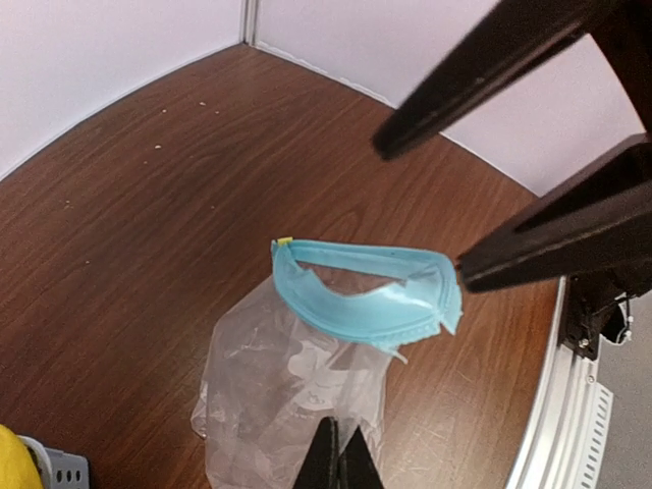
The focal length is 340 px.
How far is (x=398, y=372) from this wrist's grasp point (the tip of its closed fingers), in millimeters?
217

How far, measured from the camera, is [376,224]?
386mm

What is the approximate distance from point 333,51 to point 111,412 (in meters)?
0.646

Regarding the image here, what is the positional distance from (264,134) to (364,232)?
19.7 cm

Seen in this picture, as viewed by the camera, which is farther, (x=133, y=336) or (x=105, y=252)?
(x=105, y=252)

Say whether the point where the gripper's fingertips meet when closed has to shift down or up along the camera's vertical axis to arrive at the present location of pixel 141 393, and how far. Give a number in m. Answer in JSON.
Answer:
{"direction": "down", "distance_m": 0.062}

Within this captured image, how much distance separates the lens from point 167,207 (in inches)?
13.54

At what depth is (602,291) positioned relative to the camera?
13.51 inches

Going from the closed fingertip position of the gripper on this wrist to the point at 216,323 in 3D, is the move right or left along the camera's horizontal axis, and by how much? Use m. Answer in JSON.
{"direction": "left", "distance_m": 0.105}

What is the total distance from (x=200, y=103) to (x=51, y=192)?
252mm

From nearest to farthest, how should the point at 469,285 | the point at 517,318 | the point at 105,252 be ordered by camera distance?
1. the point at 469,285
2. the point at 105,252
3. the point at 517,318

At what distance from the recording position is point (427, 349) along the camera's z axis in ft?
1.025

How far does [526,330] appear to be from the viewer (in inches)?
13.60

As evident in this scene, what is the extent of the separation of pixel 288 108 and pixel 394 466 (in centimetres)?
47.8

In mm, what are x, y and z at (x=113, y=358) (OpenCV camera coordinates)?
(-193, 90, 247)

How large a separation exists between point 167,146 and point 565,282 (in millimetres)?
566

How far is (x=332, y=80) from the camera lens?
22.12 inches

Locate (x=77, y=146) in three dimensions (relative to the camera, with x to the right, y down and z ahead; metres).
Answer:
(-0.359, -0.151, 0.370)

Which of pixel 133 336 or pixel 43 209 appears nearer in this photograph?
pixel 133 336

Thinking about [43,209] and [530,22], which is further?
[43,209]

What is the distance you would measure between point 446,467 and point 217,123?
1.605 feet

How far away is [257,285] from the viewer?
12.38 inches

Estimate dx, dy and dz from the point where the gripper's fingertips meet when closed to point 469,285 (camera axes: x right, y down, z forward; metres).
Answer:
(0.025, -0.047, -0.030)

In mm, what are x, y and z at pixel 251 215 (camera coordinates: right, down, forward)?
(-90, -42, 359)

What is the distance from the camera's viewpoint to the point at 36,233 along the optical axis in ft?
0.945

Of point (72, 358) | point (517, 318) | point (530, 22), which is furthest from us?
point (517, 318)

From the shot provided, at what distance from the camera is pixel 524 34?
0.123ft
